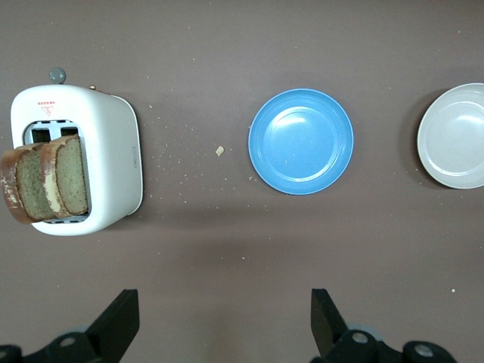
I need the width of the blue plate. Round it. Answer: 20 centimeters
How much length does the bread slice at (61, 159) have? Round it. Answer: 10 centimeters
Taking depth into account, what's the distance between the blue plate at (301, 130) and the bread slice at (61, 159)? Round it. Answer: 40 centimeters
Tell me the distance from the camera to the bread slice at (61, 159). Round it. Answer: 37 centimeters
